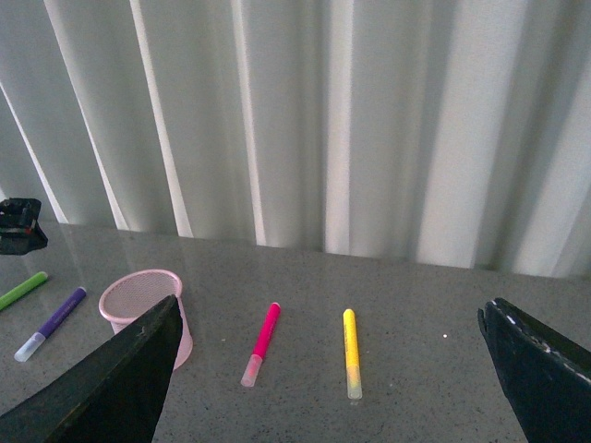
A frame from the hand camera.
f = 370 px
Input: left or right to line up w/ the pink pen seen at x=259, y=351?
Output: Left
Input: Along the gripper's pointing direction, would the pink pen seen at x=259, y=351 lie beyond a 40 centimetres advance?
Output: No
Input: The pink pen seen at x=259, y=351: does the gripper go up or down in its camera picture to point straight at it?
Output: Down
